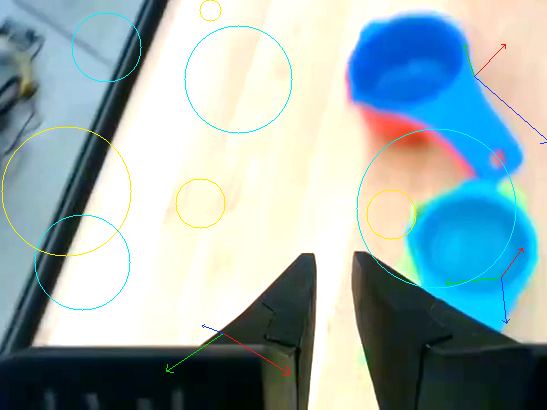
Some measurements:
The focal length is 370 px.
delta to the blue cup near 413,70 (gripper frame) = Right 7.4 centimeters, then up 5.9 centimeters, then forward 20.4 centimeters.
